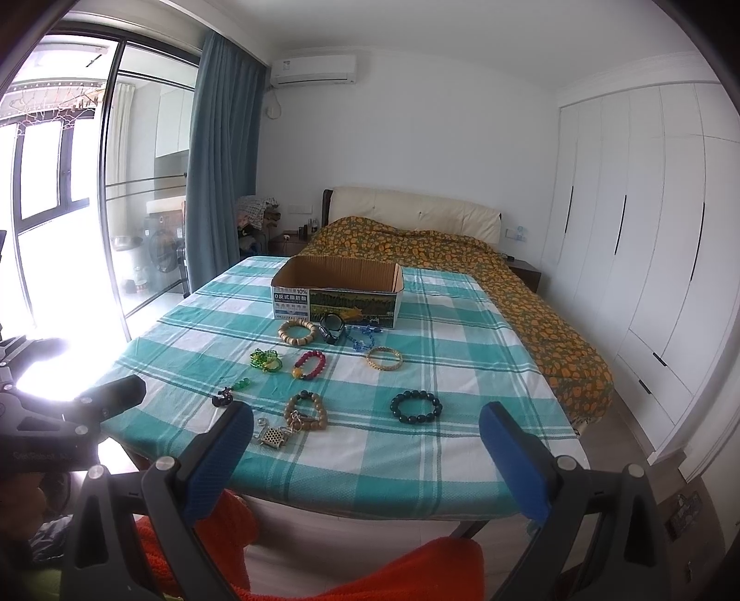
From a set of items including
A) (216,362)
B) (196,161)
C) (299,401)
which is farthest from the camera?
(196,161)

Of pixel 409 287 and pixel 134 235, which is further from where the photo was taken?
pixel 134 235

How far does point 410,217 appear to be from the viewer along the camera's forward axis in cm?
245.4

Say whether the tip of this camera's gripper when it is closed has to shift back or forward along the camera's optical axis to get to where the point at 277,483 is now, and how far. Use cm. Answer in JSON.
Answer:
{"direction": "forward", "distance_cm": 14.9}

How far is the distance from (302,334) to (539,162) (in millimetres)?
3027

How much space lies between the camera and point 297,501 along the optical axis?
277mm

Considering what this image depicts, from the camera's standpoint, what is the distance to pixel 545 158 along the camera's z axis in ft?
7.107

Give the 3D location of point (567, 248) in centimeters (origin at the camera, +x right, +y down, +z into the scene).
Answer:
(193.9, -69.0, 216.1)

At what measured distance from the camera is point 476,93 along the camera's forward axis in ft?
6.481

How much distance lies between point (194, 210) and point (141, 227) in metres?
1.219

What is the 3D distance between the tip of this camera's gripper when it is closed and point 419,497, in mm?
229

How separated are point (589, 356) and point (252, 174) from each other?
10.433ft

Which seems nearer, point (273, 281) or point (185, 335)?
point (185, 335)

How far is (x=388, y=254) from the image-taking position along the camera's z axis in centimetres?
220.1

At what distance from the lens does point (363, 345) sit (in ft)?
1.793

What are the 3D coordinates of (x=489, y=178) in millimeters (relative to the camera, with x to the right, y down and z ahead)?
(1230, -1395, 2367)

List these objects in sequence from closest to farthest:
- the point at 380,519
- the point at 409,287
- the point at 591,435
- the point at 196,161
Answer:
the point at 380,519 < the point at 409,287 < the point at 591,435 < the point at 196,161

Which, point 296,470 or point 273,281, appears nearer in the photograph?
point 296,470

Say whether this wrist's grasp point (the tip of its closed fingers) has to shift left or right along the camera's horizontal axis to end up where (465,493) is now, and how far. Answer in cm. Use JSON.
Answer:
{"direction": "right", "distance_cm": 11.7}

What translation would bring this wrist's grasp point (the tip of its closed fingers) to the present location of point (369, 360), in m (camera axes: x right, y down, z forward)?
(0.007, 0.036, 0.378)

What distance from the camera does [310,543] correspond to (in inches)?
29.17

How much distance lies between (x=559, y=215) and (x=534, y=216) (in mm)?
294

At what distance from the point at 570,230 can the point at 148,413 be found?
305.1 centimetres

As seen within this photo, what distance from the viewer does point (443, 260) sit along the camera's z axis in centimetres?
221.6

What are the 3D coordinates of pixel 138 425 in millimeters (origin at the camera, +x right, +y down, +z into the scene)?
(-334, 155, 297)

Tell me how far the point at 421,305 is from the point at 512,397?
14.71 inches

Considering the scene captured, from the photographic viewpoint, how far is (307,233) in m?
2.779
